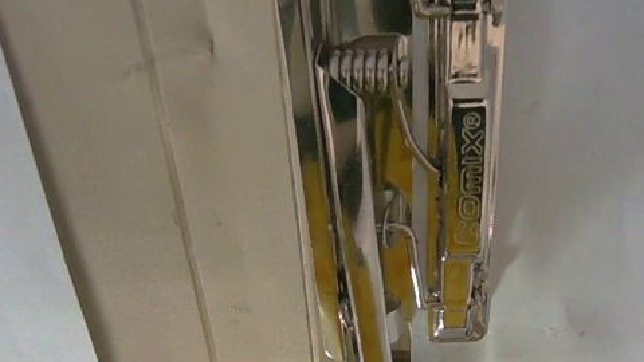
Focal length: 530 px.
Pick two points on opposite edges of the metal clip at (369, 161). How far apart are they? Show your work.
True size ≈ 2.9 cm
Edge pixels: (299, 160), (495, 163)
Apparent size = sqrt((495 - 299)^2 + (163 - 160)^2) = 196 px
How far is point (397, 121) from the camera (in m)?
0.076
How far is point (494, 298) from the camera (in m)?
0.099
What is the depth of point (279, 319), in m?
0.099
